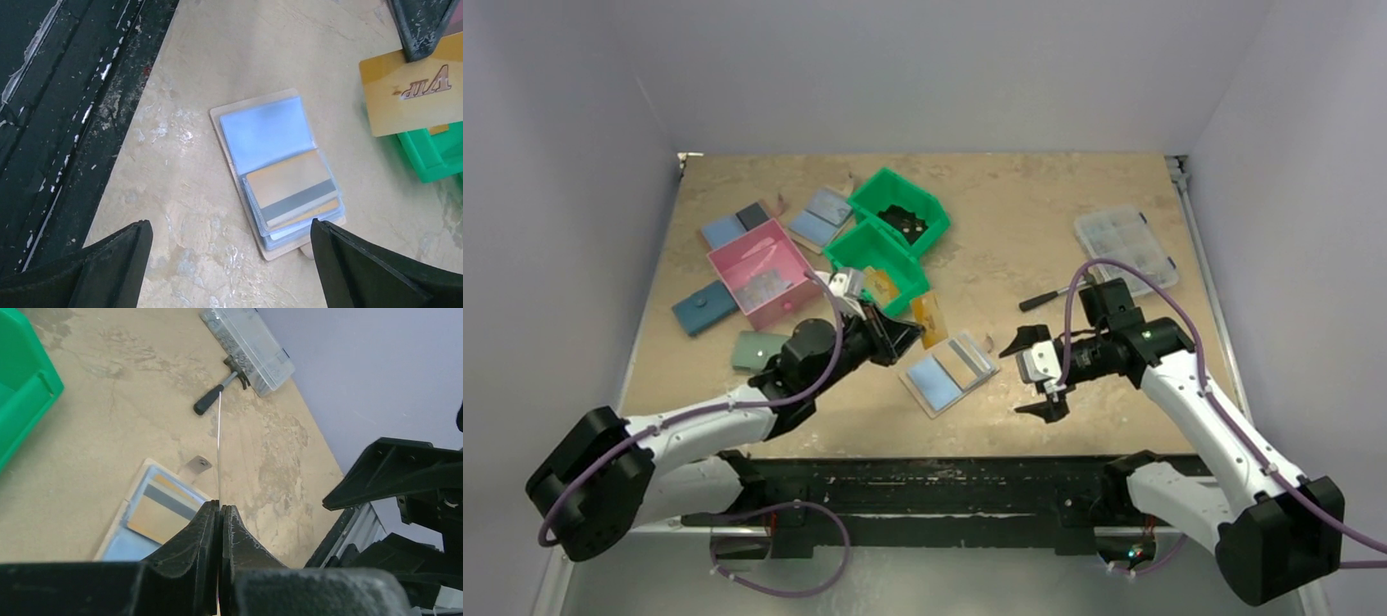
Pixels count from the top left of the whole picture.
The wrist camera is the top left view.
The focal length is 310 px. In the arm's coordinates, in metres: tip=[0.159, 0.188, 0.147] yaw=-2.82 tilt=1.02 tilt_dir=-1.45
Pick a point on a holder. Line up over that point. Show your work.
Holder: pixel (262, 132)
Spot straight below the gripper: (183, 236)
Error right in the image: about 0.074 m
Error up in the image: about 0.103 m
Image right, in the arm's axes = (cos(yaw), sin(yaw)) = (cos(-2.82), sin(-2.82)) = (-0.949, -0.316)
Image up, in the arm's axes = (-sin(yaw), cos(yaw)) = (0.316, -0.949)
Move = error right * image right + error up * image up = 0.074 * (-0.949, -0.316) + 0.103 * (0.316, -0.949) = (-0.038, -0.121) m
Goal = tip + move = (0.159, 0.188) + (-0.038, -0.121) = (0.121, 0.067) m
Distance to move = sqrt((-0.038)^2 + (-0.121)^2) = 0.127 m
Lined up to begin with (within 0.02 m)? 0.127 >= 0.02, so no
